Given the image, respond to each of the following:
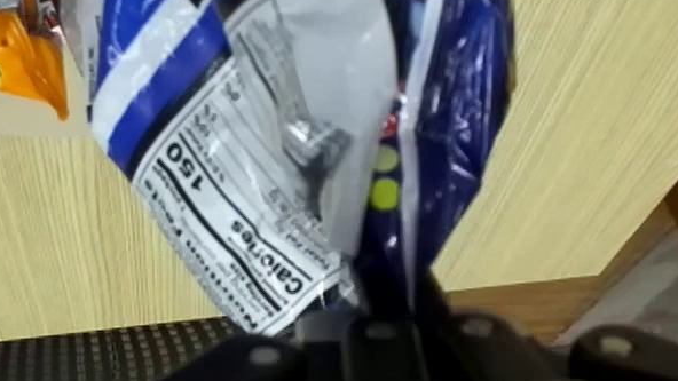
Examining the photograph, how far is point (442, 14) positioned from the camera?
4.94 inches

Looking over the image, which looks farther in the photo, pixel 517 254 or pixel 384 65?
pixel 517 254

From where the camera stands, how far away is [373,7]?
0.403 feet

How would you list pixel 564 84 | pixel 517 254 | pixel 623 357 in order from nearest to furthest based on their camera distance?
pixel 623 357 → pixel 564 84 → pixel 517 254

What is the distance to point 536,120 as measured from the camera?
542mm

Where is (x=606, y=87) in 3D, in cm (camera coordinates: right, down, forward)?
(15.8, -6.2, 52.8)

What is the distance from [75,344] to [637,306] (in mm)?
2287

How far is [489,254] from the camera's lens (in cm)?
68.6

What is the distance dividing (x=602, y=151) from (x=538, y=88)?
100 millimetres

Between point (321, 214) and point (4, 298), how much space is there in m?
0.51

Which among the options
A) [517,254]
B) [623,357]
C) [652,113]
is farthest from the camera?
[517,254]

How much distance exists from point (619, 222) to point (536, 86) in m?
0.22

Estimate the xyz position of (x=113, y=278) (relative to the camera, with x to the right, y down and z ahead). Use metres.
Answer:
(-0.164, 0.064, 0.592)

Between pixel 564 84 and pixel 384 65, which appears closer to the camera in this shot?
pixel 384 65

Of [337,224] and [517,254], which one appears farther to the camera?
[517,254]

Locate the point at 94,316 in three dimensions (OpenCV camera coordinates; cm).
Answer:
(-19.1, 9.8, 63.3)

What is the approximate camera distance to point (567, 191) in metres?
0.63

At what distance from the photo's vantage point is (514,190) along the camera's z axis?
23.92 inches

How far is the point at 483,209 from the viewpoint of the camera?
2.045ft

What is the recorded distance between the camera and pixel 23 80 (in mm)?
238

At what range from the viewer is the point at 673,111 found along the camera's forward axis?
1.859 feet

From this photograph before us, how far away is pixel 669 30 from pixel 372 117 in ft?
1.37

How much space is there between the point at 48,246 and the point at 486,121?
0.46 metres
